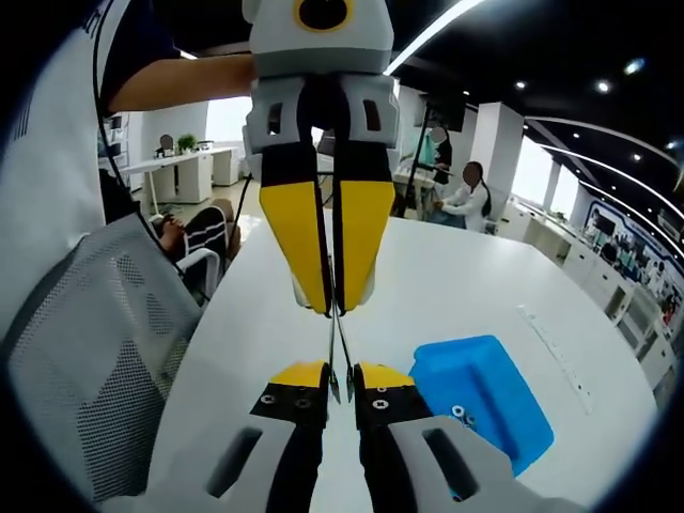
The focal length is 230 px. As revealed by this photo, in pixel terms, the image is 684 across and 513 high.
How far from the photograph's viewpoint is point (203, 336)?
228mm

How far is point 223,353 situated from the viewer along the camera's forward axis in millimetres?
217

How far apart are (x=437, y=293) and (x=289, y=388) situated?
1.190 feet

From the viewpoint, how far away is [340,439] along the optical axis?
15.8 cm

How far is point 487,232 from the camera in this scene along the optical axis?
6.506 feet

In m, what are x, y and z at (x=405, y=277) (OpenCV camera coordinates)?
(0.118, 0.030, 0.419)

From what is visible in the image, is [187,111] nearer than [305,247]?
No

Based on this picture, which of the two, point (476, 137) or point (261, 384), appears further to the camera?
point (476, 137)

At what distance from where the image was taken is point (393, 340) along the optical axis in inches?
10.95

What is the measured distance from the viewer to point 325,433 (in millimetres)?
162

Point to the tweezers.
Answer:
(332, 388)

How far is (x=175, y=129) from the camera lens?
10.679 ft

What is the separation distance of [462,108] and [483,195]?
900 millimetres

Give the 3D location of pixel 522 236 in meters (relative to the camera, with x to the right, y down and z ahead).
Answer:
(2.393, -0.335, 2.324)

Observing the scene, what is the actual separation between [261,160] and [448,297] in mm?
386

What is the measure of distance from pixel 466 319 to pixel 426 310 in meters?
0.074

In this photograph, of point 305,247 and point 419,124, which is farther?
point 419,124

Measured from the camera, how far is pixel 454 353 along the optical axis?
0.219 meters
